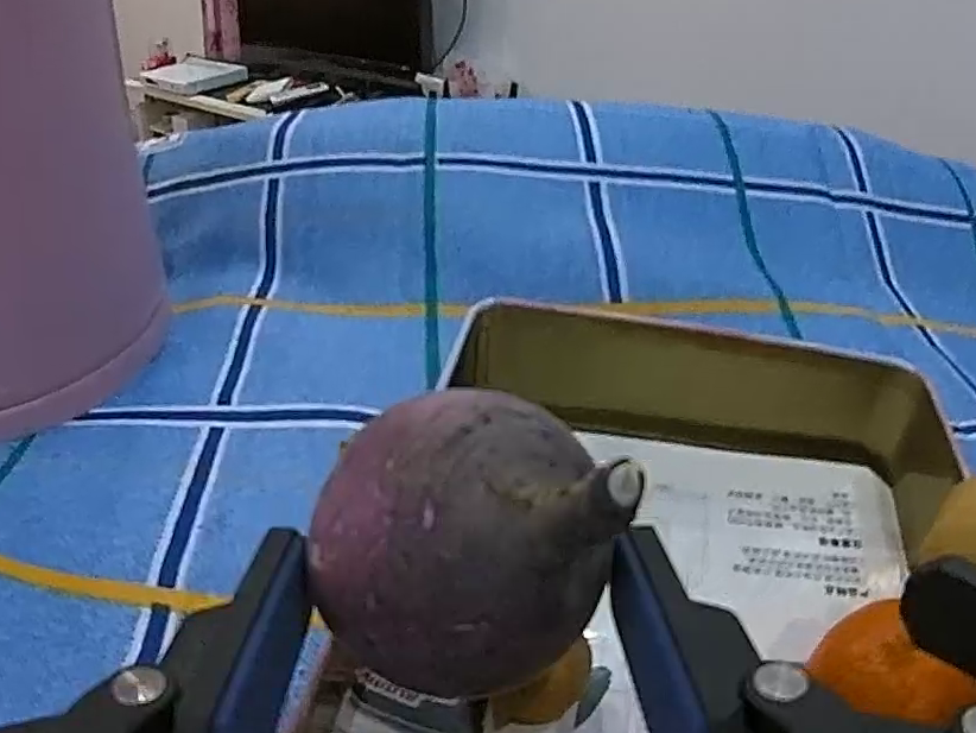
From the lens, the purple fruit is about 97 millimetres away.
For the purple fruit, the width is 44 millimetres.
